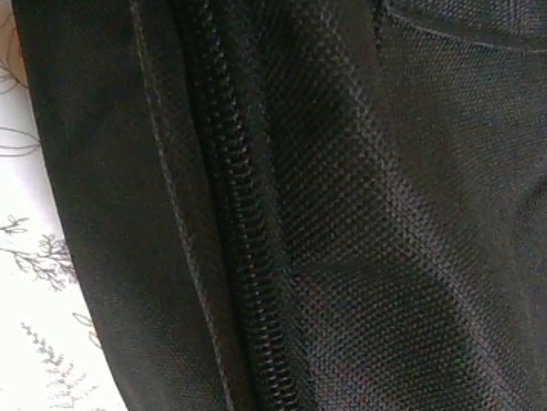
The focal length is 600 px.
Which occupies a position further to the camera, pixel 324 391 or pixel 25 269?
pixel 25 269

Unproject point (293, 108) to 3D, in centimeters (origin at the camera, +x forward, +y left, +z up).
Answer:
(8.6, -0.3, 1.4)

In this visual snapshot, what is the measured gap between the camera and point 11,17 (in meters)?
0.172

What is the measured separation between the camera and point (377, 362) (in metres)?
0.097

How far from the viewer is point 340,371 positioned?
3.70 inches

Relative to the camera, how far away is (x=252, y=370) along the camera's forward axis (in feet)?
0.276

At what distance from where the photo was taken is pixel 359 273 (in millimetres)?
93

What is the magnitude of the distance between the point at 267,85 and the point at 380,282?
0.116ft

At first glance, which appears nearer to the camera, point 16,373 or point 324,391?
point 324,391

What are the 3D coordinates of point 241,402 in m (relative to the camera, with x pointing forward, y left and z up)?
(0.084, 0.005, -0.028)

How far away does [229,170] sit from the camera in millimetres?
81

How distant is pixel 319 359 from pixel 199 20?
0.052 metres

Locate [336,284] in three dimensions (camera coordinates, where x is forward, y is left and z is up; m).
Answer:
(0.092, -0.010, -0.012)

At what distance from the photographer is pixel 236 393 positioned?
83 millimetres

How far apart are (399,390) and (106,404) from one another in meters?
0.131

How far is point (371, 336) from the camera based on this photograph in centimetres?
9.6

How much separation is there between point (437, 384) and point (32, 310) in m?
0.131

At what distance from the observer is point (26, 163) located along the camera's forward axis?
0.177 metres
